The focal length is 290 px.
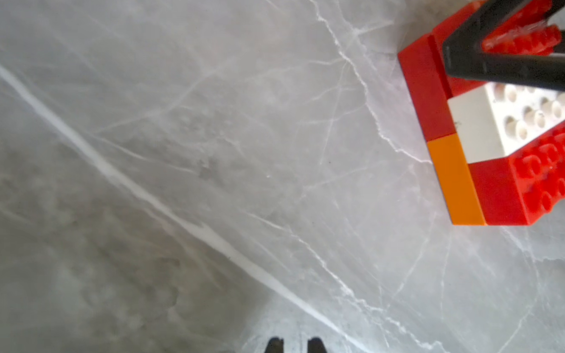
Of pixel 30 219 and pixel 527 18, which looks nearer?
pixel 30 219

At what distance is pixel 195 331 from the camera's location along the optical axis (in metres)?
0.106

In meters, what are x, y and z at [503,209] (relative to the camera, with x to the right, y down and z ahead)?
(0.107, 0.015, 0.134)

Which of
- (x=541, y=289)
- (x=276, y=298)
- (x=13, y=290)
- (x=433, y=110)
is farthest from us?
(x=541, y=289)

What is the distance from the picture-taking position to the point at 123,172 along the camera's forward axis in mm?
105

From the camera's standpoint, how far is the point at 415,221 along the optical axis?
0.493 ft

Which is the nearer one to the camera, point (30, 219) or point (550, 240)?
point (30, 219)

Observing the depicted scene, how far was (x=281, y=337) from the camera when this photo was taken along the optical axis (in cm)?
11.7

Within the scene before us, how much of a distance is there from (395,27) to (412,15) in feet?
0.052

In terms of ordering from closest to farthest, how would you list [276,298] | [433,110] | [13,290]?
1. [13,290]
2. [276,298]
3. [433,110]

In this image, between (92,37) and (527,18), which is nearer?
(92,37)

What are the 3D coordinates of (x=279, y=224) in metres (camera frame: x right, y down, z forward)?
(-0.001, 0.020, 0.123)

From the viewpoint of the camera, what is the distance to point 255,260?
11.7 centimetres

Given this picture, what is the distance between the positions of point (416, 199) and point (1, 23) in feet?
0.596

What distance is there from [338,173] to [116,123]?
9.3 cm

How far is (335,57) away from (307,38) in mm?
16

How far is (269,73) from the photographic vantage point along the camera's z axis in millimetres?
130

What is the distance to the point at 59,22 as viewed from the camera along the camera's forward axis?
0.342 ft

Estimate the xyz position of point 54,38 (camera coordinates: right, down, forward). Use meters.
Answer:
(-0.077, -0.043, 0.103)

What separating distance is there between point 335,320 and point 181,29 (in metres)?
0.133

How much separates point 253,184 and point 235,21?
6.6 cm

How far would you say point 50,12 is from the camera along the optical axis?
0.104 metres

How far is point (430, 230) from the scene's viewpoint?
0.153 meters
